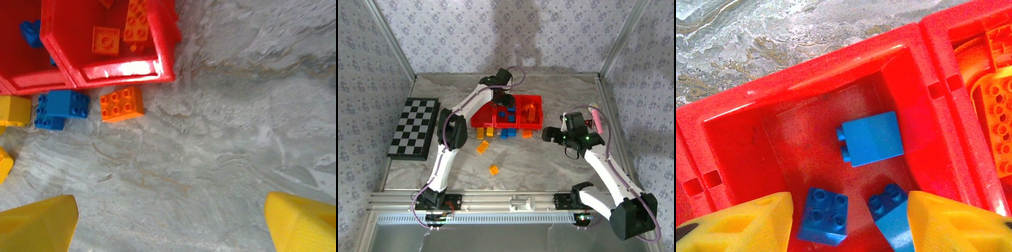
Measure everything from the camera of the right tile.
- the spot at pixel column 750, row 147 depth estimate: 13 centimetres
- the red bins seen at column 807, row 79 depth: 9 centimetres
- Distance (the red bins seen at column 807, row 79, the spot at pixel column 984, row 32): 14 centimetres
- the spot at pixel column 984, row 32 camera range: 15 centimetres
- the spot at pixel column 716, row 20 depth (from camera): 16 centimetres
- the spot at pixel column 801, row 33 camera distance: 17 centimetres
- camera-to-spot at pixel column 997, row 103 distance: 16 centimetres
